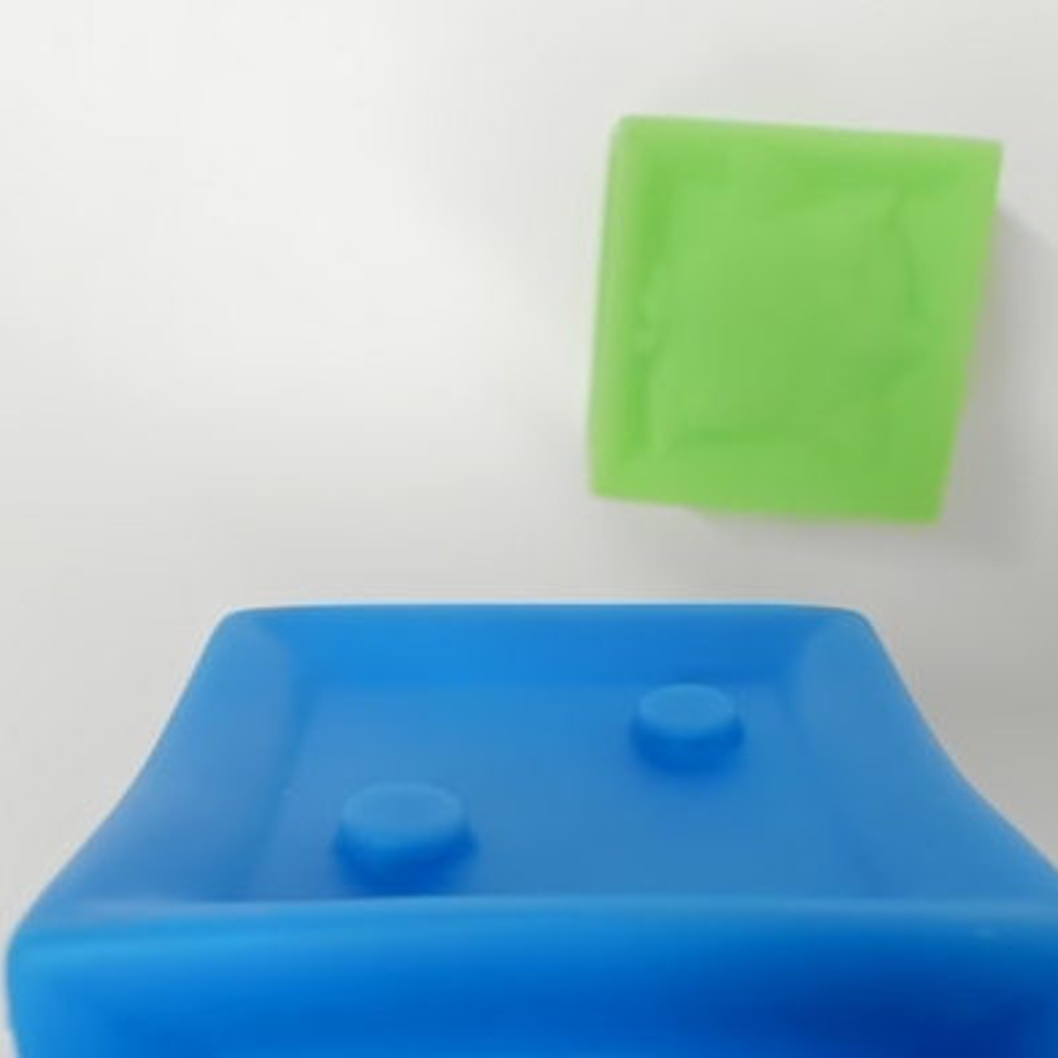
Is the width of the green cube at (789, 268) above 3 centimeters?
Yep

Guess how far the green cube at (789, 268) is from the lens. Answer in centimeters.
19.8 centimeters.

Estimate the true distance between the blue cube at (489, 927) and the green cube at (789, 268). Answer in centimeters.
roughly 14.9 centimeters

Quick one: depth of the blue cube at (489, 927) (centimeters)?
Close to 6.9 centimeters.

